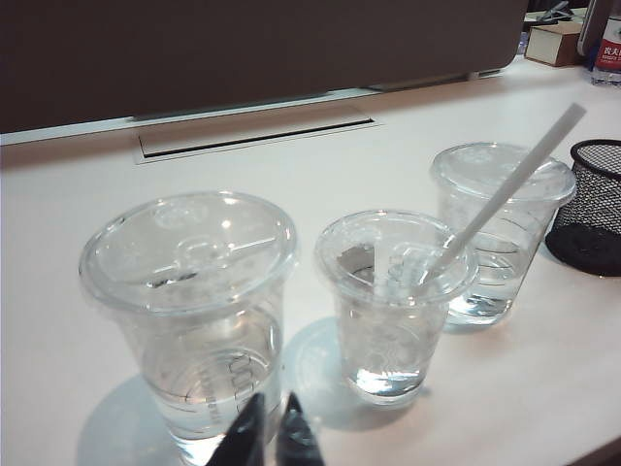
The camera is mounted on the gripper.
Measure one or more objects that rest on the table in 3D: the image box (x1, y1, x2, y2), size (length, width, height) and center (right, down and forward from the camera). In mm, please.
- clear plastic cup: [315, 211, 476, 407], [83, 72, 110], [47, 55, 286] mm

